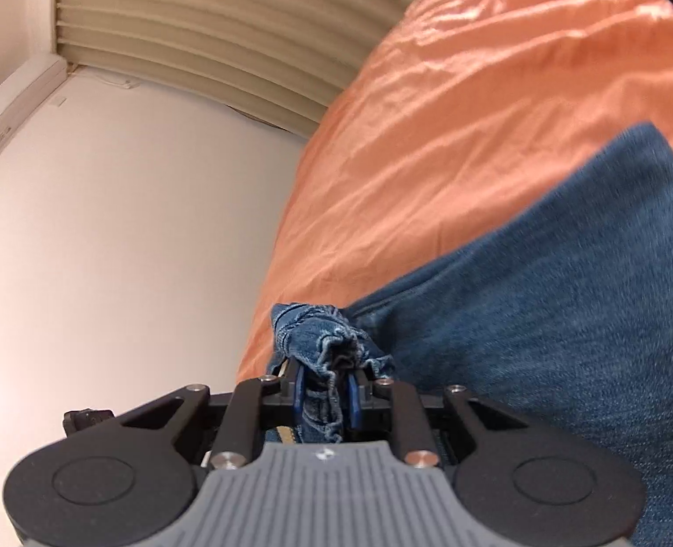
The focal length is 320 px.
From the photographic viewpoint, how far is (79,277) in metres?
1.079

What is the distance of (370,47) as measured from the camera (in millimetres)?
1279

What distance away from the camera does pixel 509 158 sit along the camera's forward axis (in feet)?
0.690

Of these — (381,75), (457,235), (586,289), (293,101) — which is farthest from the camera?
(293,101)

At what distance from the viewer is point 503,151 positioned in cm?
21.7

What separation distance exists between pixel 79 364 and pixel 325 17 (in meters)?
1.803

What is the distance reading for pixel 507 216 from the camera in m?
0.194

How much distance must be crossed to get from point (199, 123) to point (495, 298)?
1.903 meters

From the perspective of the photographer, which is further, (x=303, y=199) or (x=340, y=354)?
(x=303, y=199)

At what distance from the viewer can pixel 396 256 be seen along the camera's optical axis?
0.303 m

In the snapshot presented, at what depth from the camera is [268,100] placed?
5.513 feet

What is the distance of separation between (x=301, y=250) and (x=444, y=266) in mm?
412

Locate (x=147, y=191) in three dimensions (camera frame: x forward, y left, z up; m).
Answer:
(1.362, 0.892, 0.398)

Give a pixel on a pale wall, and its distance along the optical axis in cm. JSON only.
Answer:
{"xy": [109, 254], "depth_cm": 118.2}

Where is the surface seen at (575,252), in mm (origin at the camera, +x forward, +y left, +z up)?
(136, -121, 12)

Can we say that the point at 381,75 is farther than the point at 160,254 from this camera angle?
No

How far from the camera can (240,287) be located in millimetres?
1414

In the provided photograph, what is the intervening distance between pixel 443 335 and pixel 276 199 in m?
1.563
